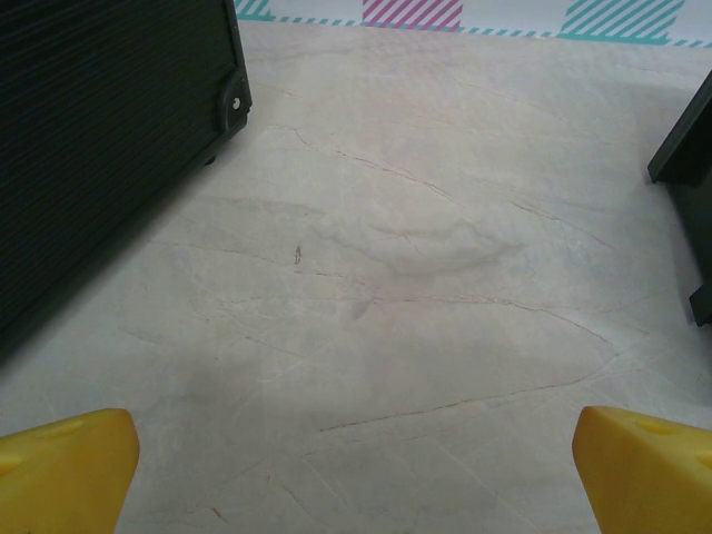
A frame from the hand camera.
Question: How far back from the lens is the spot at (703,332)?
[A] 17.5 centimetres [B] 11.0 centimetres
Answer: A

Question: Which sits further from the lens, the spot at (544,298) or the spot at (547,121)?
[A] the spot at (547,121) [B] the spot at (544,298)
Answer: A

Question: Camera distance of the spot at (224,30)?
[A] 20.5 centimetres [B] 12.3 centimetres
Answer: A

Question: between the spot at (512,176) and the spot at (460,386) which is further from camera
[A] the spot at (512,176) [B] the spot at (460,386)
Answer: A

